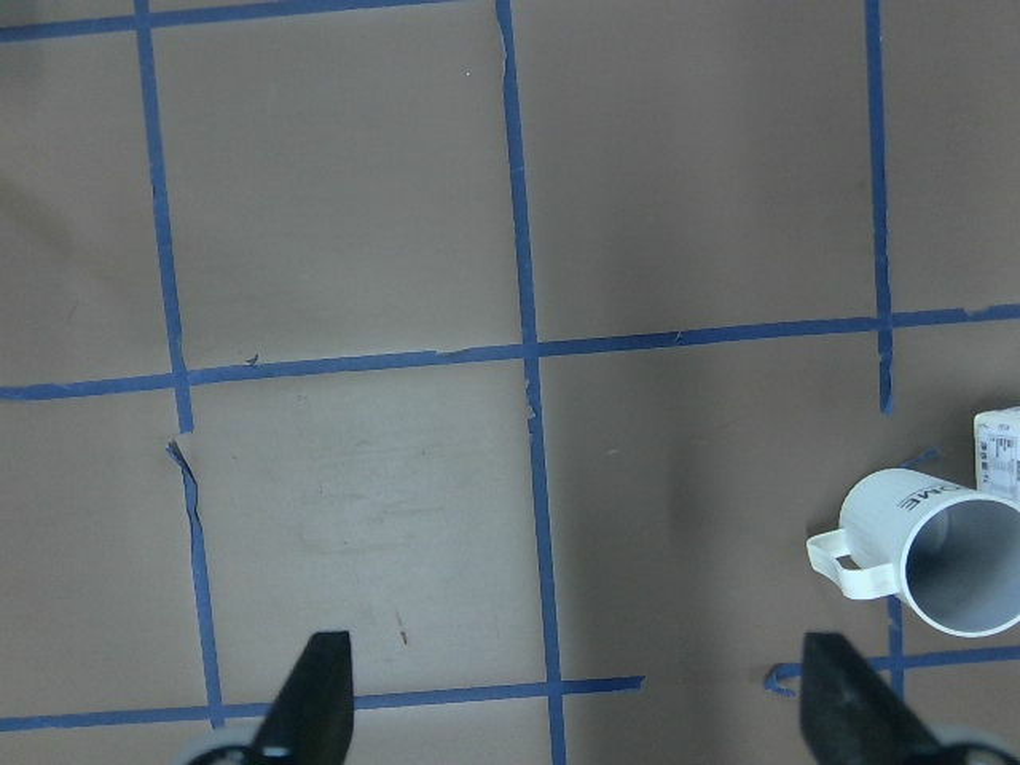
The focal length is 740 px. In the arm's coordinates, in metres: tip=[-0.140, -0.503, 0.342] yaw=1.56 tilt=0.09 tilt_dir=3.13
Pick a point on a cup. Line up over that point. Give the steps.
Cup: at (933, 542)
Going straight down, the gripper lands at: (537, 456)
Error right in the image ~ 0.270 m
Error up in the image ~ -0.066 m
Image right, in the arm's axes = (cos(yaw), sin(yaw)) = (cos(1.56), sin(1.56)) = (0.011, 1.000)
Image up, in the arm's axes = (-sin(yaw), cos(yaw)) = (-1.000, 0.011)
Move = error right * image right + error up * image up = 0.270 * (0.011, 1.000) + (-0.066) * (-1.000, 0.011) = (0.069, 0.269) m
Goal = tip + move = (-0.140, -0.503) + (0.069, 0.269) = (-0.071, -0.234) m
Length of the move = sqrt(0.069**2 + 0.269**2) = 0.278 m
Lined up before moving (within 0.02 m)? 0.278 >= 0.02, so no
